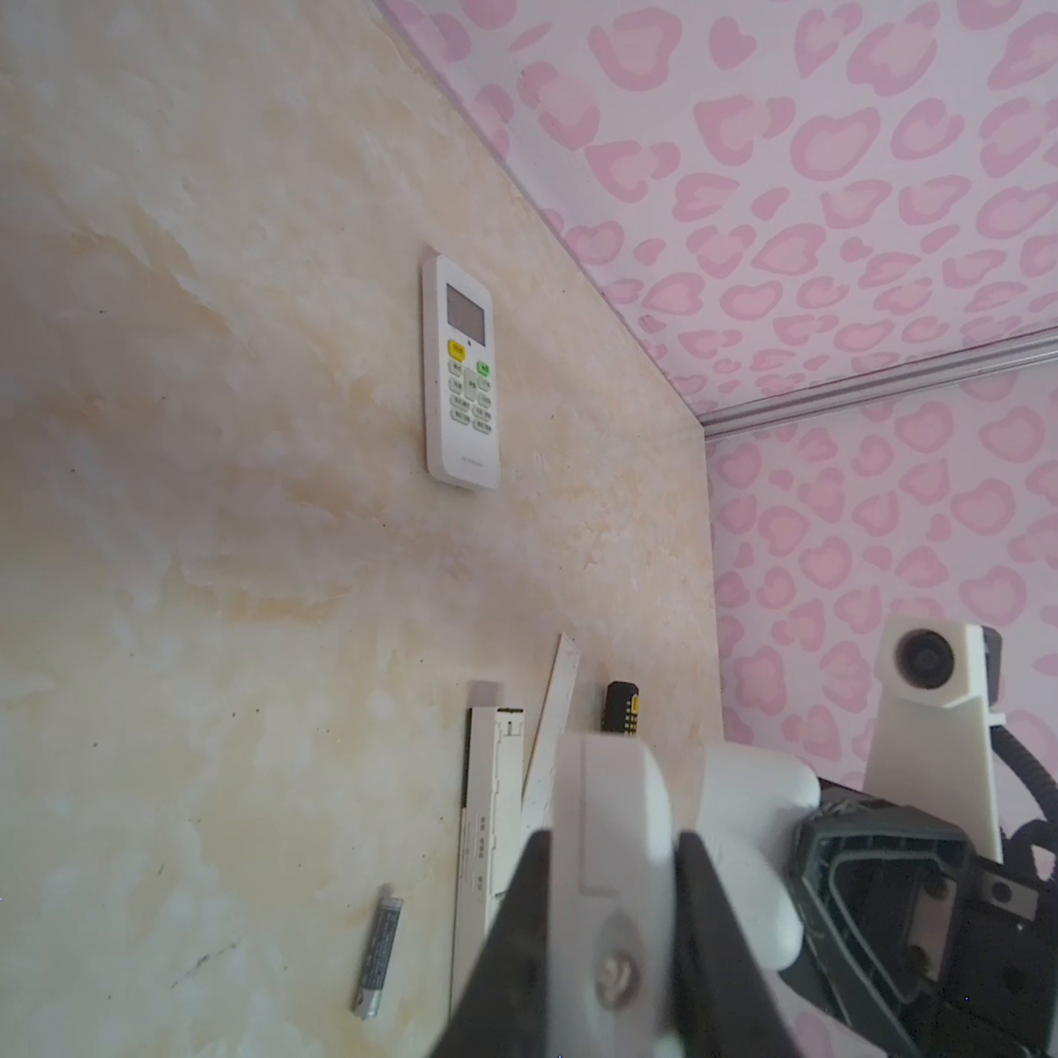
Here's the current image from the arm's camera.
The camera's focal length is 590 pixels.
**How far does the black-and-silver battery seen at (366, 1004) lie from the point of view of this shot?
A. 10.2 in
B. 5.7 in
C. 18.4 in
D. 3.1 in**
A. 10.2 in

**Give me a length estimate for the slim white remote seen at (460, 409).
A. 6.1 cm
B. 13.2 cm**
B. 13.2 cm

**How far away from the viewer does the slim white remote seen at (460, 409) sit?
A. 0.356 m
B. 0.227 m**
A. 0.356 m

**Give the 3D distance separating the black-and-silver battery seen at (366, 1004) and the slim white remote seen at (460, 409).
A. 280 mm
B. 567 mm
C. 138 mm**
A. 280 mm

